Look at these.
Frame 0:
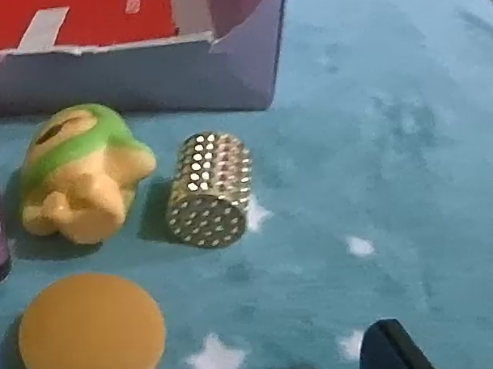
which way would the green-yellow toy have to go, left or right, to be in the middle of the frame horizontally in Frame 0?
Right
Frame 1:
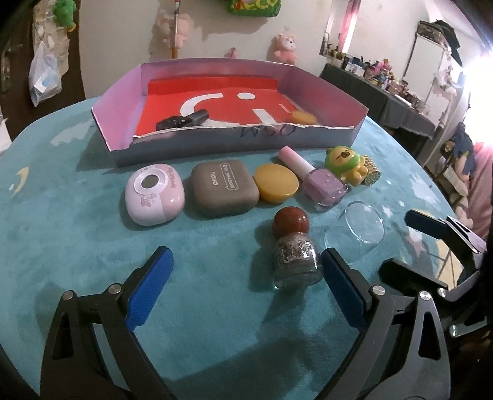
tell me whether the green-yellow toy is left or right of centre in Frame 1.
Right
